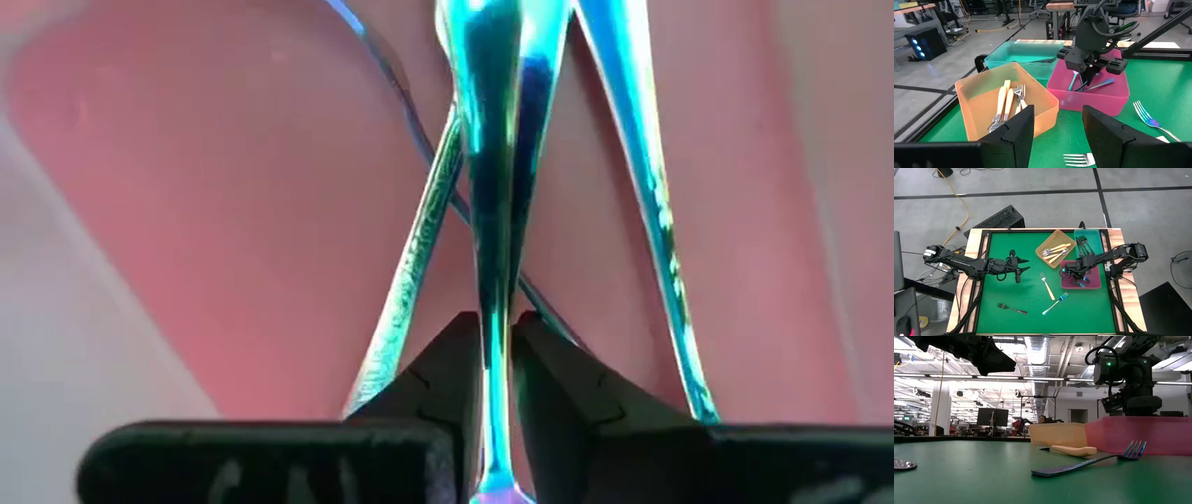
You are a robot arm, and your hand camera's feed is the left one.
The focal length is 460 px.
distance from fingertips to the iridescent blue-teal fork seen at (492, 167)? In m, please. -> 0.039 m.
